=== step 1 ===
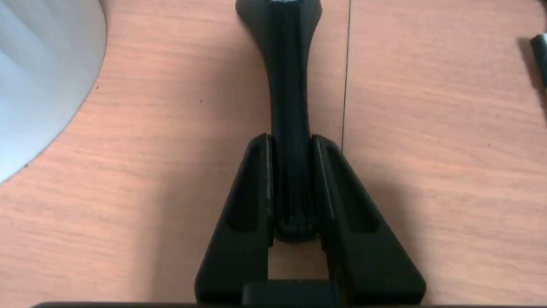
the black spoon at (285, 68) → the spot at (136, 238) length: 10.6 cm
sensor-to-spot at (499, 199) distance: 13.4 cm
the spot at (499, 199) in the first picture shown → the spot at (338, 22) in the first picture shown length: 13.4 cm
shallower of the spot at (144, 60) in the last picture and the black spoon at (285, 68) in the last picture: the black spoon at (285, 68) in the last picture
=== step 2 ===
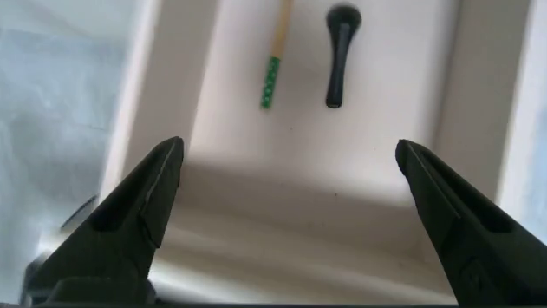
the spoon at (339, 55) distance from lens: 38.8 cm
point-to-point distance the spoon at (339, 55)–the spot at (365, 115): 9.1 cm
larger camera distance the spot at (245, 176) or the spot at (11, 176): the spot at (11, 176)
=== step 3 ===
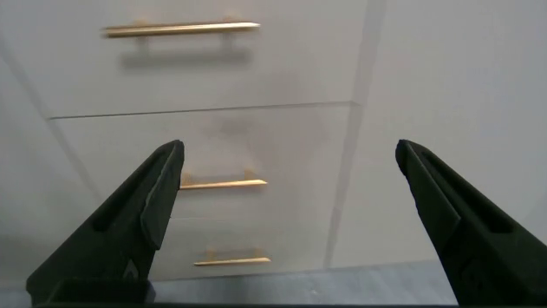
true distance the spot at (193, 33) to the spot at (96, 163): 25.6 cm
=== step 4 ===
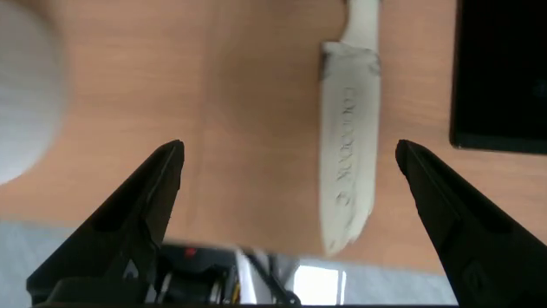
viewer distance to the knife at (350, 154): 21.3 cm
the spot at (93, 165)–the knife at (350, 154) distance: 21.6 cm
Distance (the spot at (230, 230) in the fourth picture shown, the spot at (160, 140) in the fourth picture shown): 9.5 cm
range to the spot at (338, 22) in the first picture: 18.1 cm
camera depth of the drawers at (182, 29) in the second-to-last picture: 27.2 cm
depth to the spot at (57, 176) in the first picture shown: 13.9 cm
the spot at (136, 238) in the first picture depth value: 12.7 cm
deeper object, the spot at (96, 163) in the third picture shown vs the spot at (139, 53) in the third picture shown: the spot at (96, 163) in the third picture shown
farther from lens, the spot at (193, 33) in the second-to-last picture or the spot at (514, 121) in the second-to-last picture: the spot at (514, 121) in the second-to-last picture
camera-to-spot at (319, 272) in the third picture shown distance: 72.0 cm
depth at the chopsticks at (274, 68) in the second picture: 40.5 cm
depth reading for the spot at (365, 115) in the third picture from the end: 38.7 cm
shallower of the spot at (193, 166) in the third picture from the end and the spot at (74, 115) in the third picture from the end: the spot at (193, 166) in the third picture from the end
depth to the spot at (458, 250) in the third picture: 8.7 cm
